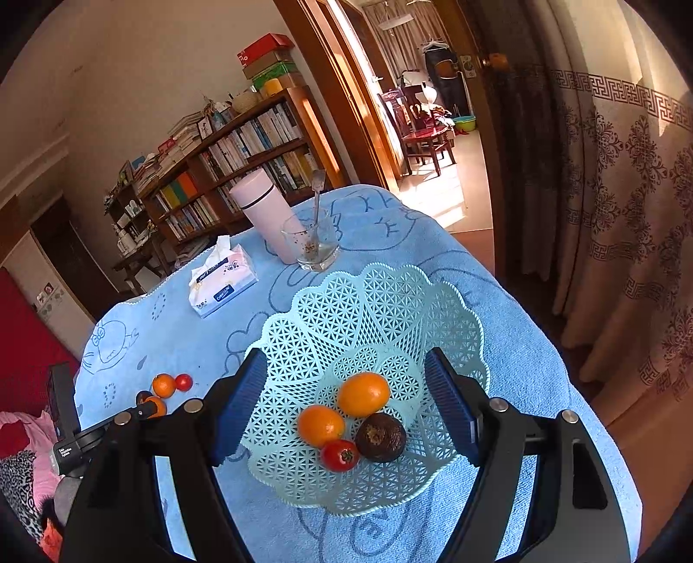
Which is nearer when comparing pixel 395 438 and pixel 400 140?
pixel 395 438

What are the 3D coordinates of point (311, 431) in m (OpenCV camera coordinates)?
(-0.025, 0.117, 0.187)

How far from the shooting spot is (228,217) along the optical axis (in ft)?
5.33

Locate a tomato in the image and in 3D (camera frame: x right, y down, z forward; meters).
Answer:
(339, 455), at (-0.003, 0.124, 0.164)

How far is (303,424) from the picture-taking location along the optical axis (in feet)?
0.64

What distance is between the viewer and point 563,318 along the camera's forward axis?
2.508 feet

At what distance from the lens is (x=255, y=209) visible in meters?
0.37

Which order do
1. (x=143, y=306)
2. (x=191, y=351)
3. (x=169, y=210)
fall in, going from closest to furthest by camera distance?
1. (x=191, y=351)
2. (x=143, y=306)
3. (x=169, y=210)

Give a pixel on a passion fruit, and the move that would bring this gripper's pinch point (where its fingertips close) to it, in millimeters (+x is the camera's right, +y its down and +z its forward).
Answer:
(380,436), offset (26, 74, 39)

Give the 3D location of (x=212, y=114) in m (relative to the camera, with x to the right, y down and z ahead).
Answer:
(-0.736, -0.953, 1.138)

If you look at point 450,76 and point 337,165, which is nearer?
point 450,76

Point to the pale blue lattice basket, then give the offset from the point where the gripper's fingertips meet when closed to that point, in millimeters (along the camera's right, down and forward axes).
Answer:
(368, 299), offset (24, -21, 136)

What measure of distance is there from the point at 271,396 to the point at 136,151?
2464 mm

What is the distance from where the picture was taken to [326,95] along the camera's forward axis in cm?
111.2

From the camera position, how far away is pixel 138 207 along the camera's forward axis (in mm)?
1959

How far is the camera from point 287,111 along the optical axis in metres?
1.07

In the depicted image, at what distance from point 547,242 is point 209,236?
207.7 cm

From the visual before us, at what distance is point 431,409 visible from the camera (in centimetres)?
18.5

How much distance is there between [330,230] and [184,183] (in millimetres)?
1762

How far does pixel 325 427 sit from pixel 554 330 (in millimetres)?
989
